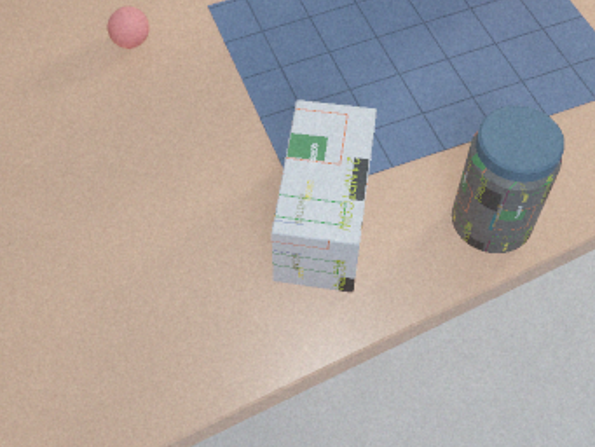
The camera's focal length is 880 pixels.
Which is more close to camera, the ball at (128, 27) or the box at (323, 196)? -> box
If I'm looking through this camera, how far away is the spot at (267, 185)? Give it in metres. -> 0.753
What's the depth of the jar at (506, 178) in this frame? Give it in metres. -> 0.631
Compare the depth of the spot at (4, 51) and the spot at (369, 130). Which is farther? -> spot at (4, 51)
